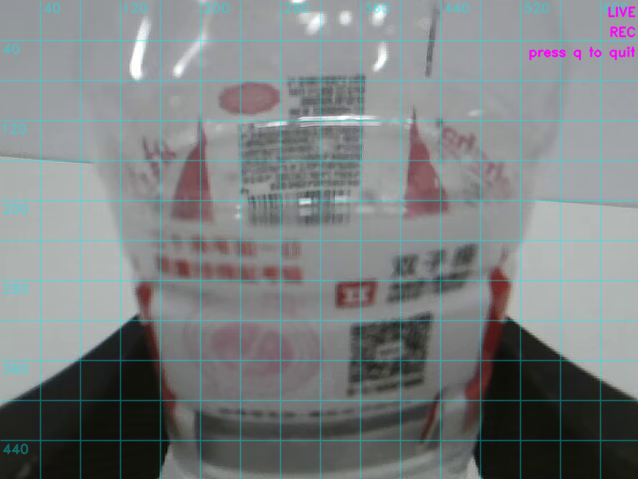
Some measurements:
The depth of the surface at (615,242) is 30 cm.
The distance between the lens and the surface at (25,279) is 28 cm.
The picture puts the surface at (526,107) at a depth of 32 cm.
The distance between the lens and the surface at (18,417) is 7 cm.
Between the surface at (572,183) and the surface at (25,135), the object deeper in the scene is the surface at (25,135).
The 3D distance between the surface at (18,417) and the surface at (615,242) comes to 32 cm.
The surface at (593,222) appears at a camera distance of 32 cm.
